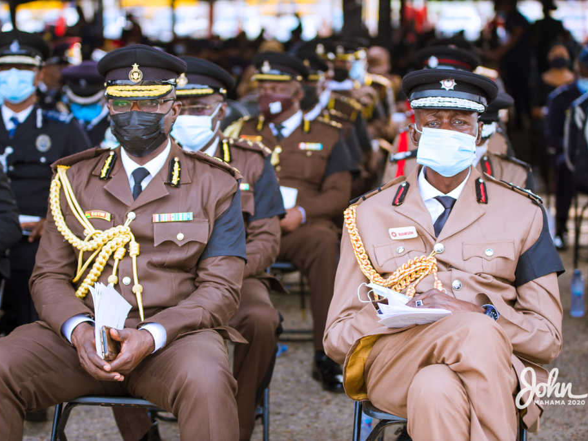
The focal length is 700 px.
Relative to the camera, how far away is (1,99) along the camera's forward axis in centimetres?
573

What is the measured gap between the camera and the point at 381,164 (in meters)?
7.61

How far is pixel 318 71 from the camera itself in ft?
21.9

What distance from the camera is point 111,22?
67.6 ft

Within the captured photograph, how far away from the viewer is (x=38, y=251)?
9.44 feet

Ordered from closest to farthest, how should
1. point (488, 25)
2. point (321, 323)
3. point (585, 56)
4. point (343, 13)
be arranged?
1. point (321, 323)
2. point (585, 56)
3. point (343, 13)
4. point (488, 25)

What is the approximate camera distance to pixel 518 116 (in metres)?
13.2

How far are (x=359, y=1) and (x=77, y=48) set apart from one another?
4.42 metres

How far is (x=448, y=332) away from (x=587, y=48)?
5513 mm

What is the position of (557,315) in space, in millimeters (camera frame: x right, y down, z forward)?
(951, 342, 2511)

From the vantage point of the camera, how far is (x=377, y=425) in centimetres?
241

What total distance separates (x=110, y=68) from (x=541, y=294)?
1.92m

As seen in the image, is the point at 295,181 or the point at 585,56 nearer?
the point at 295,181

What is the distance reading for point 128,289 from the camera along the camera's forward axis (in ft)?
8.99

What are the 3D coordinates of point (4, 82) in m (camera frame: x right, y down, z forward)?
(-1.87, -0.89, 4.47)

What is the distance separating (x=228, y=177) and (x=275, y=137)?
6.75 ft

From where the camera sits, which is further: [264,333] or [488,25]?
[488,25]

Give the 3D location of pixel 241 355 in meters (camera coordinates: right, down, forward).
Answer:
(-0.25, 0.63, 3.24)

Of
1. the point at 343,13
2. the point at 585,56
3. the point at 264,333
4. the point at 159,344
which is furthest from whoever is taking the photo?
the point at 343,13

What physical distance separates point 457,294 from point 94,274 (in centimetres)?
141

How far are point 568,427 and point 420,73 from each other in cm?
204

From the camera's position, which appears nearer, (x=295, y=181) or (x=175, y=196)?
(x=175, y=196)

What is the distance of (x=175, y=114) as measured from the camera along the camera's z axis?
306 centimetres
